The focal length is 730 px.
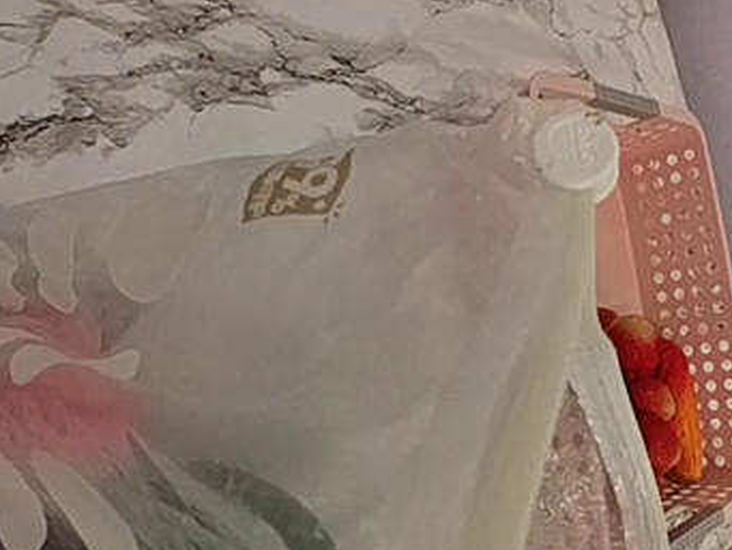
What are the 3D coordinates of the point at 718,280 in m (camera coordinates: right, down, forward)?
(0.263, 0.000, 0.499)

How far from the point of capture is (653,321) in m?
0.541

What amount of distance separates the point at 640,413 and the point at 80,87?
41.3 cm

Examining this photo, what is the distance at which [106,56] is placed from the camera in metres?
0.330

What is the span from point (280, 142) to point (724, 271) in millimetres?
338

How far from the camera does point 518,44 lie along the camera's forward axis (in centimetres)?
52.2

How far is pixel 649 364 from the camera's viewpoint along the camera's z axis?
19.39 inches

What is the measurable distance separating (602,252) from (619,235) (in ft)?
0.100

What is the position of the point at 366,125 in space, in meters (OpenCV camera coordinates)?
(-0.001, -0.087, 0.418)

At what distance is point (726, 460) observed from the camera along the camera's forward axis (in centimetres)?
49.1

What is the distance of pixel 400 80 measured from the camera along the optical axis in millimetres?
441

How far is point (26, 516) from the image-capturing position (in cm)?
11.2

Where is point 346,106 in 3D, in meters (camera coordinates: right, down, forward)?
(-0.012, -0.097, 0.412)

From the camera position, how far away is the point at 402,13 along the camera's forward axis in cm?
45.4

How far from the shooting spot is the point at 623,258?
1.790 feet
